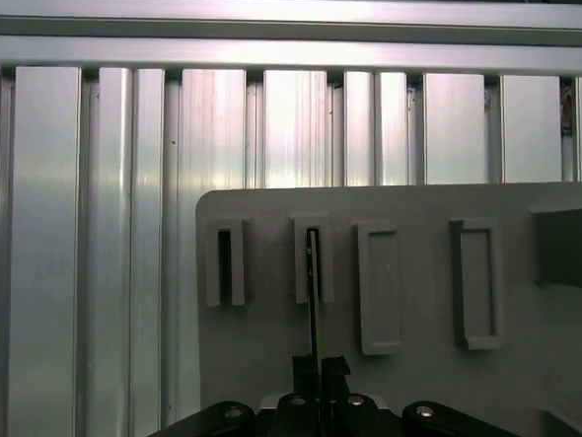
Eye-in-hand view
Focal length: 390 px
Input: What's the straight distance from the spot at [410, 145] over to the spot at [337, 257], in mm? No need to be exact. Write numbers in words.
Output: sixty-eight millimetres
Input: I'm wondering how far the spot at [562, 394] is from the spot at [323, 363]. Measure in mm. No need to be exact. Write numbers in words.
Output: one hundred twenty-four millimetres
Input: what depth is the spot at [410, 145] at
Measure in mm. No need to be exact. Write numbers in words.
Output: one hundred ninety-four millimetres
